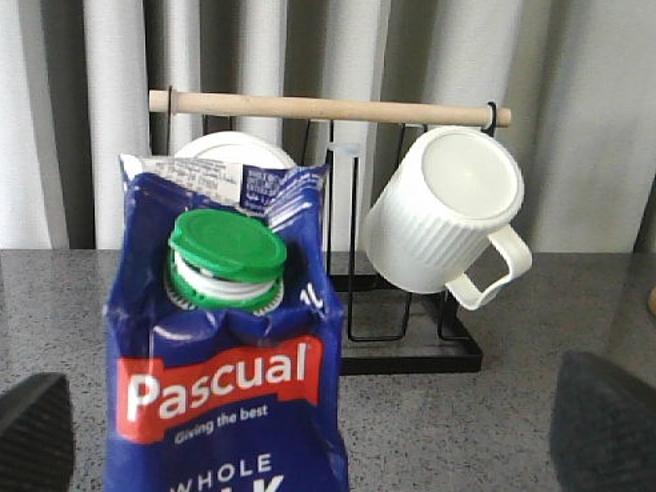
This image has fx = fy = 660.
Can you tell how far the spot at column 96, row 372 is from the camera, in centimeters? 43.6 centimeters.
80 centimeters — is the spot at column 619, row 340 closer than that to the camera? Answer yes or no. Yes.
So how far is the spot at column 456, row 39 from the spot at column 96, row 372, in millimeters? 404 millimeters.
